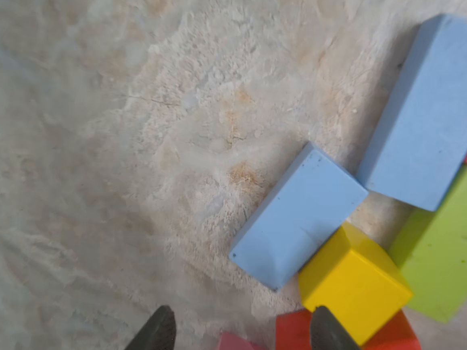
If a scanner read this picture from top to bottom, which of the yellow block near <350, 278> or the small blue block near <315, 196> would get scanned last?
Options: the yellow block | the small blue block
=> the yellow block
Which of the small blue block near <315, 196> or the yellow block near <350, 278> has the larger y coordinate if y increases downward in the image?
Options: the small blue block | the yellow block
=> the yellow block
